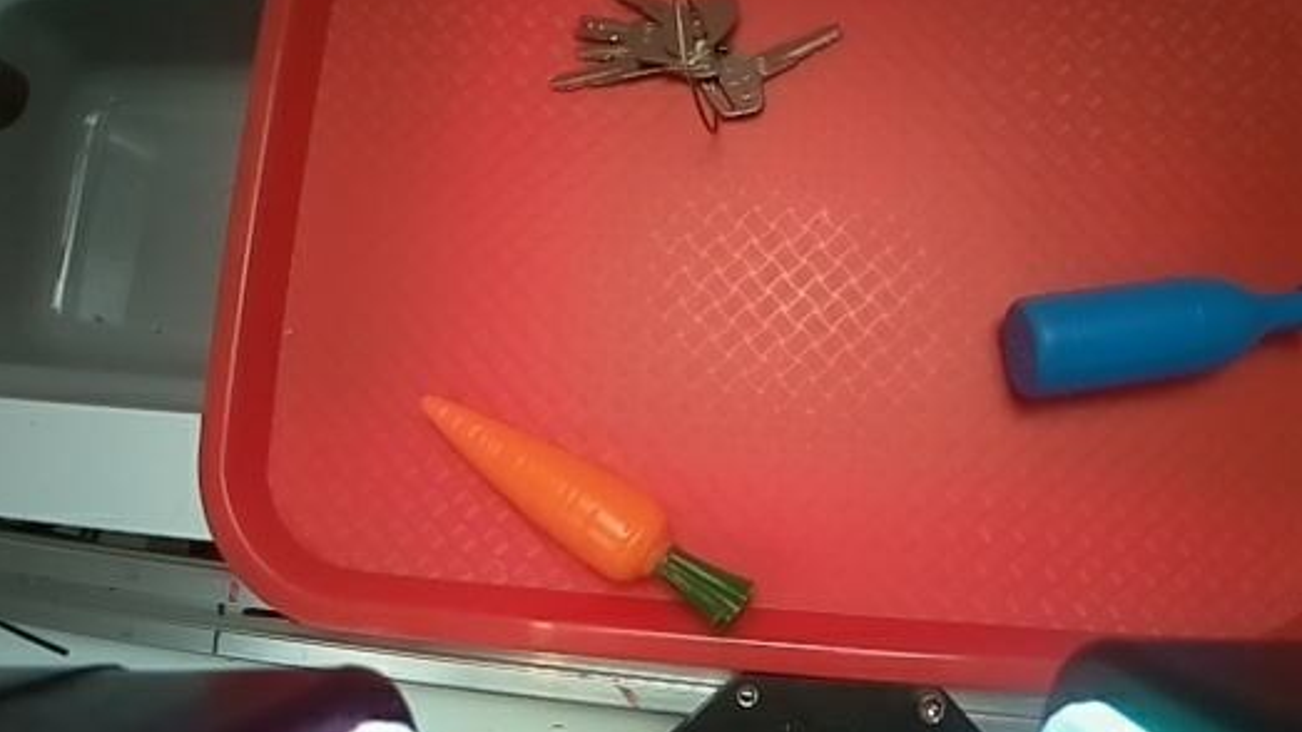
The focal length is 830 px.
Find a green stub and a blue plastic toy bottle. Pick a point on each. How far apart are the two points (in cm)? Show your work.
Green stub: at (708, 588), depth ≈ 27.2 cm
Blue plastic toy bottle: at (1158, 334), depth ≈ 25.7 cm
Offset in the image plane ≈ 16.6 cm
Depth offset = 27.2 - 25.7 = 1.5 cm
Straight-line distance = √(offset in the image plane² + depth offset²) = √(16.6² + 1.5²) = 16.7 cm
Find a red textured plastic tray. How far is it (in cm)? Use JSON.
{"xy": [772, 561], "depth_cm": 28.6}
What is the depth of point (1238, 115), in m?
0.29
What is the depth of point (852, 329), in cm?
29.1
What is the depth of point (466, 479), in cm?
29.3
